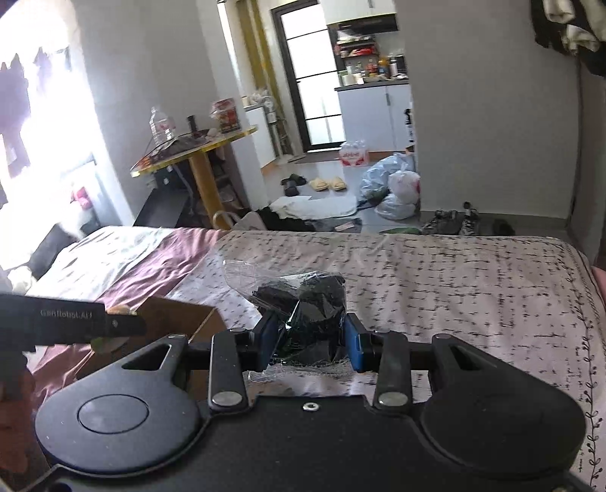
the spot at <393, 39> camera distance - 6.9 feet.
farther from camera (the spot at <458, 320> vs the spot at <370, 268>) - The spot at <370, 268>.
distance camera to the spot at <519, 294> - 1.1 feet.
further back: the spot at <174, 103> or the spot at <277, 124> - The spot at <277, 124>.
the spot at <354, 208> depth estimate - 5.6 feet.
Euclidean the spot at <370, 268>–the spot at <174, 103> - 5.9 feet.
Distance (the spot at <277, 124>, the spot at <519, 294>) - 10.2 feet.
